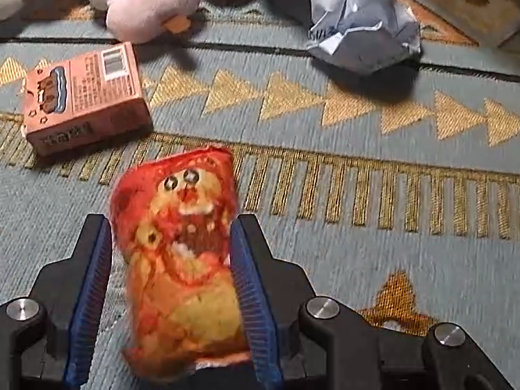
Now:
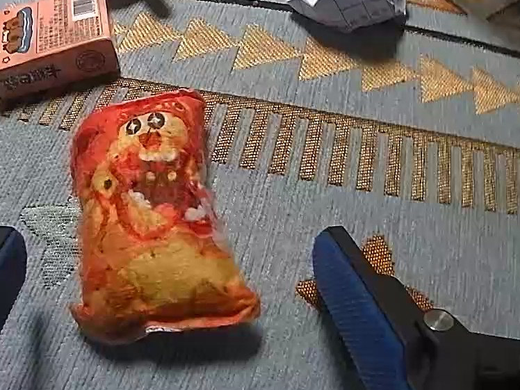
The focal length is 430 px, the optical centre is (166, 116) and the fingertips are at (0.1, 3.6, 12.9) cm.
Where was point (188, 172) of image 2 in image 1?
[223, 222]
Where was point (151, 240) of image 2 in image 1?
[197, 286]
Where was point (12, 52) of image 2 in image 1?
[49, 112]
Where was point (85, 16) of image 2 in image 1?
[117, 75]
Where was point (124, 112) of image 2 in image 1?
[161, 170]
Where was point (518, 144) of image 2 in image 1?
out of view
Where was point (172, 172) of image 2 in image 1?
[210, 223]
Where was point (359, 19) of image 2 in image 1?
[376, 62]
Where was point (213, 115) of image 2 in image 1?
[243, 166]
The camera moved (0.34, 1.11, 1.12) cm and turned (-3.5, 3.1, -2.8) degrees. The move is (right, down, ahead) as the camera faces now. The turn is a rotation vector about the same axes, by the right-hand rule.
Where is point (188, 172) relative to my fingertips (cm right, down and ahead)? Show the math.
Match in image 1: (223, 222)
Lens distortion: too large to triangulate
Depth ≈ 12.6 cm
Right of the camera = (x − centre x) × depth ÷ focal length = (188 − 166) × 12.6 ÷ 430 = 0.6 cm
Down from the camera = (y − centre y) × depth ÷ focal length = (172 − 116) × 12.6 ÷ 430 = 1.6 cm
From the fingertips = (right, down, depth) − fingertips = (0.6, 1.6, 12.6) − (0.1, 3.6, 12.9) = (0.5, -2.0, -0.3) cm
Between the fingers? no
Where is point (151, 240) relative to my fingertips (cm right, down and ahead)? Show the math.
Match in image 1: (197, 286)
Lens distortion: too large to triangulate
Depth ≈ 11.0 cm
Right of the camera = (x − centre x) × depth ÷ focal length = (151 − 166) × 11.0 ÷ 430 = -0.4 cm
Down from the camera = (y − centre y) × depth ÷ focal length = (240 − 116) × 11.0 ÷ 430 = 3.2 cm
From the fingertips = (right, down, depth) − fingertips = (-0.4, 3.2, 11.0) − (0.1, 3.6, 12.9) = (-0.5, -0.4, -1.9) cm
Between the fingers? yes
